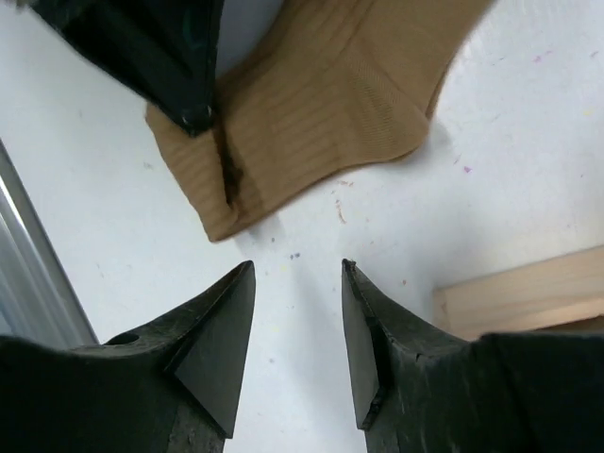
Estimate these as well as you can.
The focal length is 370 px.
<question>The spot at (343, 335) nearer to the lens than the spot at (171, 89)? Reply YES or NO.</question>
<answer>NO</answer>
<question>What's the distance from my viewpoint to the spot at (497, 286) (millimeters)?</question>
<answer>174 mm</answer>
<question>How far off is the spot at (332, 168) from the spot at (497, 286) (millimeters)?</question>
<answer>99 mm</answer>
